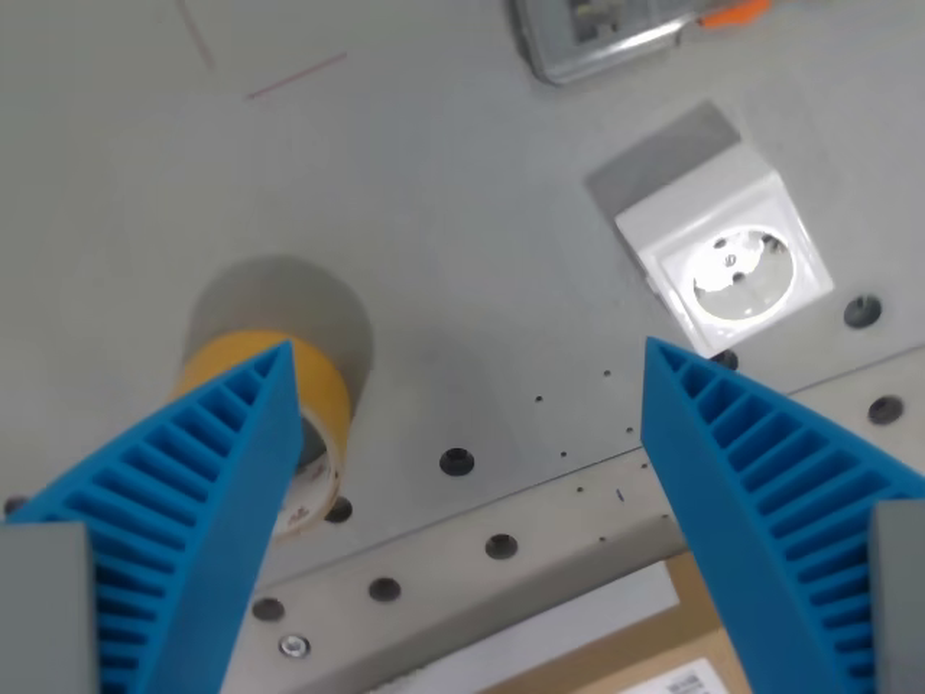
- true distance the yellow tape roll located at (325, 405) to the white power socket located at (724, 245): 0.186 metres
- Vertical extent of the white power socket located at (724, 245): 0.051 metres
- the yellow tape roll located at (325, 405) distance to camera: 0.392 metres
